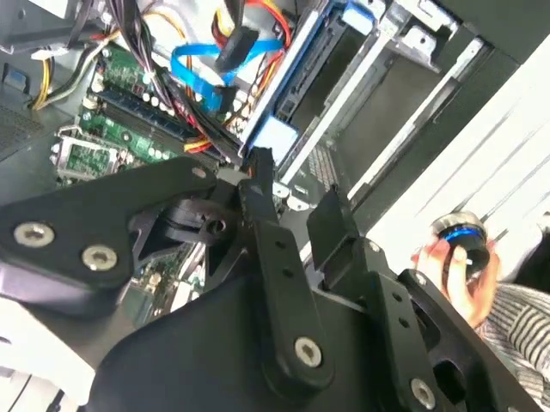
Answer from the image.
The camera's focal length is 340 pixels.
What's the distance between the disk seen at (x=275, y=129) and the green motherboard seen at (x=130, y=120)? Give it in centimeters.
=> 19.8 cm
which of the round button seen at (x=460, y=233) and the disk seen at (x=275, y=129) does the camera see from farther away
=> the round button
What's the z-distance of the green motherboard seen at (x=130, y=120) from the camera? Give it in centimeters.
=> 34.1 cm
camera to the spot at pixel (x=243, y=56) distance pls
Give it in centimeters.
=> 17.2 cm
